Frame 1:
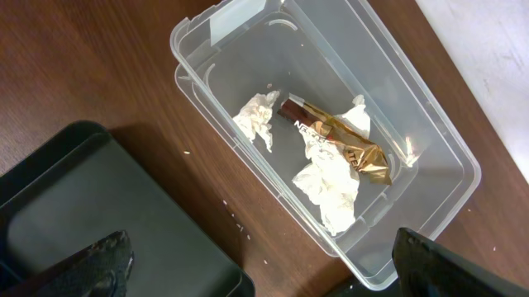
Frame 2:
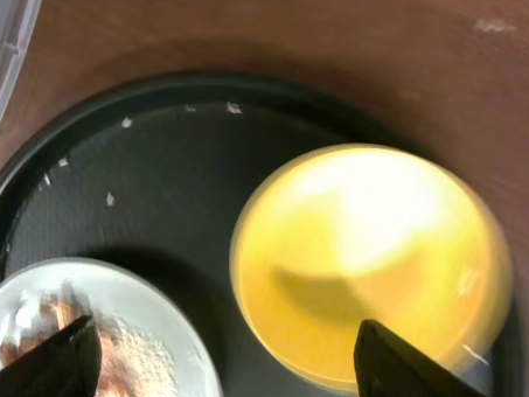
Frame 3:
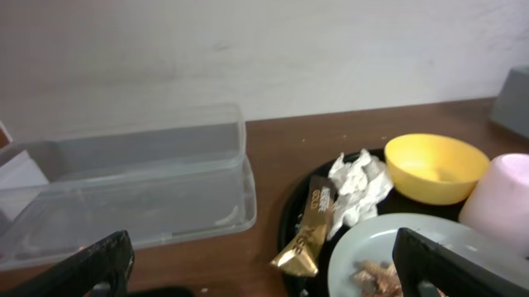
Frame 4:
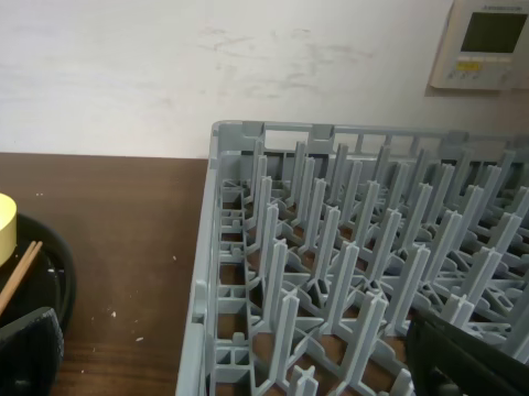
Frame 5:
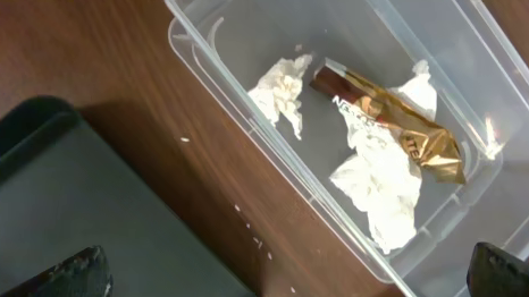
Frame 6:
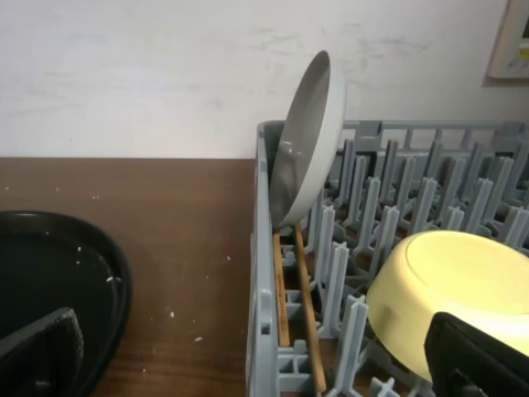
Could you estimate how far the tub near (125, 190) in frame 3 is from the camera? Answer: Close to 11.0 in.
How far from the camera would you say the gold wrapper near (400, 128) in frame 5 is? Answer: Looks like 12.5 in.
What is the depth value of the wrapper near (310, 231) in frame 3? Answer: Its depth is about 11.2 in.
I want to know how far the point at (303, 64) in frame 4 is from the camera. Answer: The camera is 22.0 in from the point at (303, 64) in frame 4.
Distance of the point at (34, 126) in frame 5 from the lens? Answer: I'd say 12.2 in.
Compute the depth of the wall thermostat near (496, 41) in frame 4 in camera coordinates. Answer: 21.7 in from the camera.
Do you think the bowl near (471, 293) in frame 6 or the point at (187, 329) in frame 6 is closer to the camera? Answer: It's the bowl near (471, 293) in frame 6.
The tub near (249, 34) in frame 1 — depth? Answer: Approximately 13.8 in.
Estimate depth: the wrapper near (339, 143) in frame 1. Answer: It's 12.9 in away.
